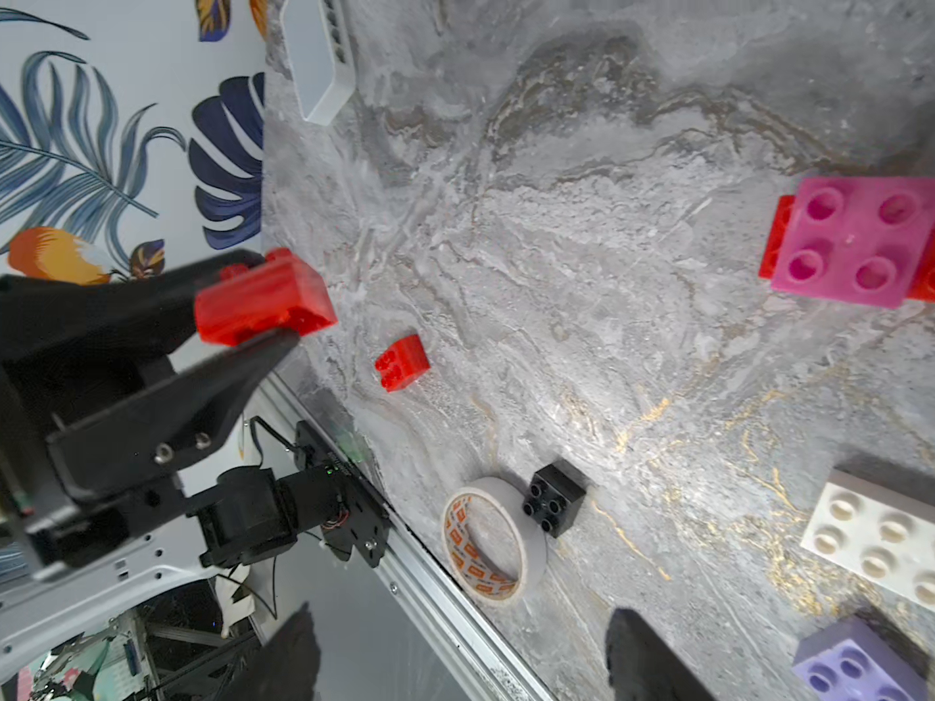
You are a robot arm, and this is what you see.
lateral correction for the lilac brick at <847, 664>: right
the lilac brick at <847, 664> depth: 7.5 in
